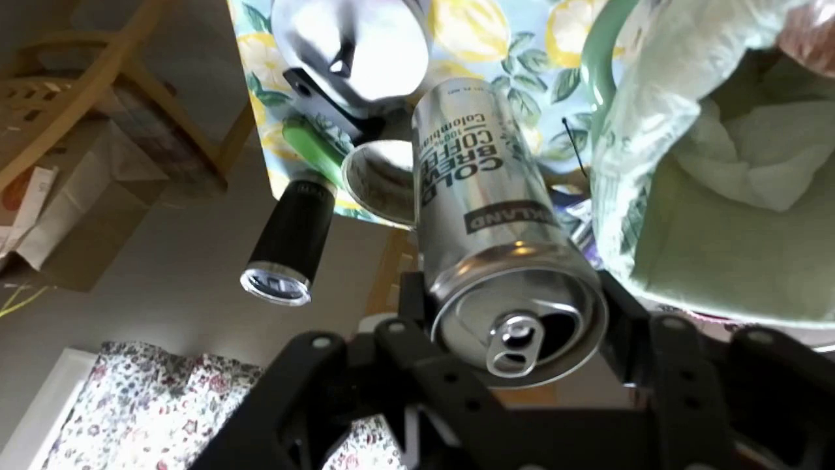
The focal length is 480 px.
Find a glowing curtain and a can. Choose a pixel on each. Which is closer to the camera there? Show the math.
Glowing curtain: pixel (164, 405), depth: about 129.1 cm
Can: pixel (489, 190), depth: about 15.2 cm
Compare the depths: 15.2 < 129.1
Closer: can
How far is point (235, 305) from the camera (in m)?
1.451
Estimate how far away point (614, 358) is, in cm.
14.1
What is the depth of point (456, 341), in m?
0.145
